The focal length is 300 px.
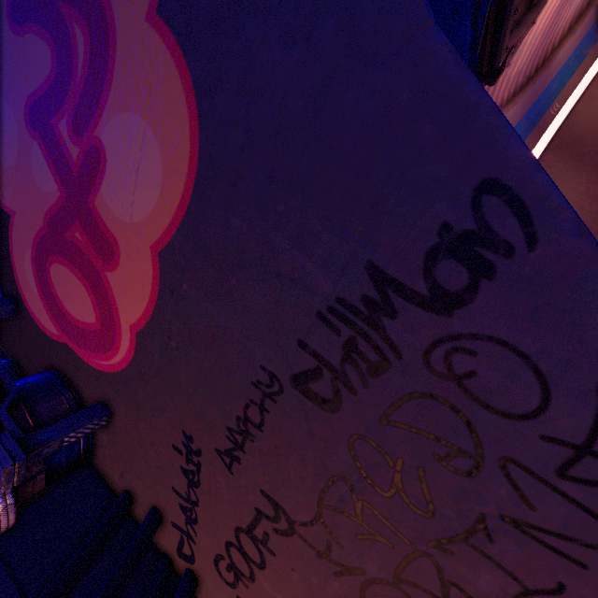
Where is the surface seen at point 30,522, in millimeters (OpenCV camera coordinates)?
(-2811, 2342, 3129)

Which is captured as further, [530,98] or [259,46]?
[530,98]

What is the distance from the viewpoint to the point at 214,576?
9.82 ft

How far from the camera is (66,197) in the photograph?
10.0ft

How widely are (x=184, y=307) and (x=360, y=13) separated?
2.23 meters

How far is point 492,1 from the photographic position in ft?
21.0

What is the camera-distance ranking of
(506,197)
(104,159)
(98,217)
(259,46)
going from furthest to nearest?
(98,217) > (104,159) > (259,46) > (506,197)

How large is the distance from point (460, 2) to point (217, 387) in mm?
4818

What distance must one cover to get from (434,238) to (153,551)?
433 cm

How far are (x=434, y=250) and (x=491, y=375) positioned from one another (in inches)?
27.7

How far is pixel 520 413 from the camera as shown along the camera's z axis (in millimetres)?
1507

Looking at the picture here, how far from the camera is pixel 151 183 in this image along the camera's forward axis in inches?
96.6

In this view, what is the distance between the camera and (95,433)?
3639 millimetres

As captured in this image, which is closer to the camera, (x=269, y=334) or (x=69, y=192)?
(x=269, y=334)

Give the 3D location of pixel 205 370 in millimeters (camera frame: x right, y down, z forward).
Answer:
(-797, 607, 2539)

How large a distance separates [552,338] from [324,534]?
6.72 feet

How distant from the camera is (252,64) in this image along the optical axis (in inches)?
73.2

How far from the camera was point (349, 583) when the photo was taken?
221cm

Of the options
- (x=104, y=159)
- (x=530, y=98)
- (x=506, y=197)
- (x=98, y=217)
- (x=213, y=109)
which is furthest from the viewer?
(x=530, y=98)

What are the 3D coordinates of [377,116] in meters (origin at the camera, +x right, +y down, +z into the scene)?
(0.42, -0.96, 1.58)

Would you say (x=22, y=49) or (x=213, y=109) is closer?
(x=213, y=109)

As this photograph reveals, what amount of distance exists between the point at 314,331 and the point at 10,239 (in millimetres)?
4309

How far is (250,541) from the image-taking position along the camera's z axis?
8.67 feet
